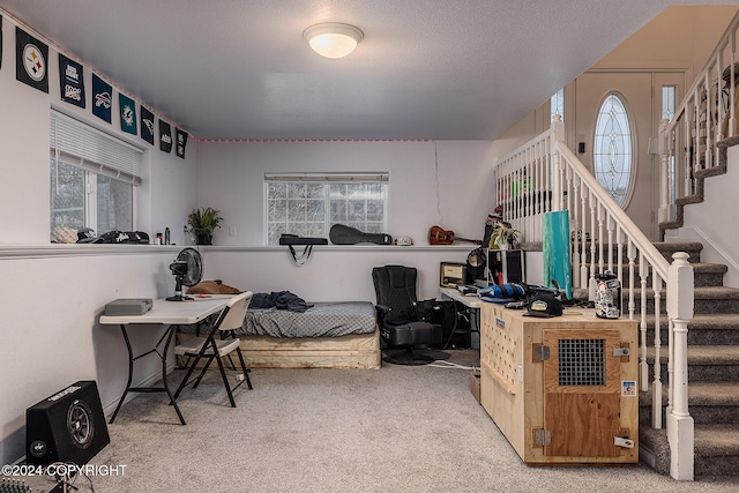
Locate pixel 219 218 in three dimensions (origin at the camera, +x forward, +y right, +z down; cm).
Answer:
(536, -181, -34)

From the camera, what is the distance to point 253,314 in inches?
169

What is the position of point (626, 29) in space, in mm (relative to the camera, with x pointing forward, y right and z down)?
(2605, 1513, -1279)

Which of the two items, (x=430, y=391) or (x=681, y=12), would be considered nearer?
(x=430, y=391)

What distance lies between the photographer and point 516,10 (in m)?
2.38

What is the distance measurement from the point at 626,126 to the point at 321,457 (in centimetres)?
520

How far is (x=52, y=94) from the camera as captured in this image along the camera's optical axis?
2783 millimetres

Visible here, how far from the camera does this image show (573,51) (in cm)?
292

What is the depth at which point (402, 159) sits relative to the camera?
543 centimetres

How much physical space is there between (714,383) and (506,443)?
1.32 m

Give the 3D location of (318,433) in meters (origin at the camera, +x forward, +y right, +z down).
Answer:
(2.79, -0.32, 1.18)

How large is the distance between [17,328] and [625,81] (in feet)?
20.7

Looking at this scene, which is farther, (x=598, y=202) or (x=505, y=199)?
(x=505, y=199)

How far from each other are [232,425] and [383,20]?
267cm

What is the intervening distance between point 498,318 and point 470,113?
2312 millimetres

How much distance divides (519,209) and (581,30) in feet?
7.12

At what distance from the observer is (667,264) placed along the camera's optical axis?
2359mm

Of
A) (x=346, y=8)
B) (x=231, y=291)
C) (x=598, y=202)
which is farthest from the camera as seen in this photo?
(x=231, y=291)

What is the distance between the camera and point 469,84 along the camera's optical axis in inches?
139

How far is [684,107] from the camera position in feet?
13.0

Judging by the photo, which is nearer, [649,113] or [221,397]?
[221,397]

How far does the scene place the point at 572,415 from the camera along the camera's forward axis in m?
2.34

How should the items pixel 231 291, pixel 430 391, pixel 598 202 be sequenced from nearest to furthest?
1. pixel 598 202
2. pixel 430 391
3. pixel 231 291
